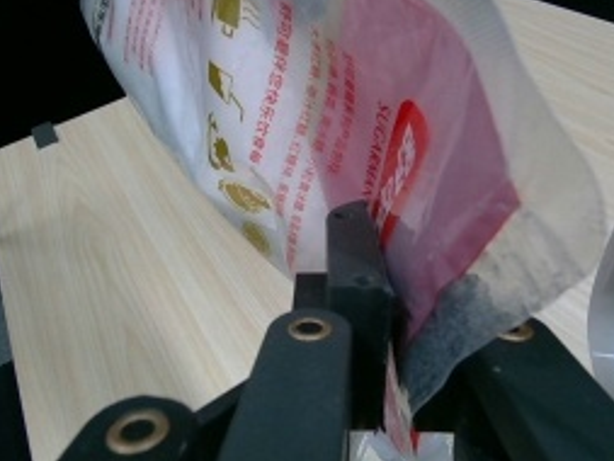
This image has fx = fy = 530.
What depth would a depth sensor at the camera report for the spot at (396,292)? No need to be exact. 9 centimetres
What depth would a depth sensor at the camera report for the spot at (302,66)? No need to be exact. 13 centimetres
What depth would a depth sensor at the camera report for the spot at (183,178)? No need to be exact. 44 centimetres
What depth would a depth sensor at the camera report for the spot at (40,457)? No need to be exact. 29 centimetres
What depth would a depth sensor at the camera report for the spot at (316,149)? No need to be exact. 14 centimetres
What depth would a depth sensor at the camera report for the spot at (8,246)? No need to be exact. 42 centimetres
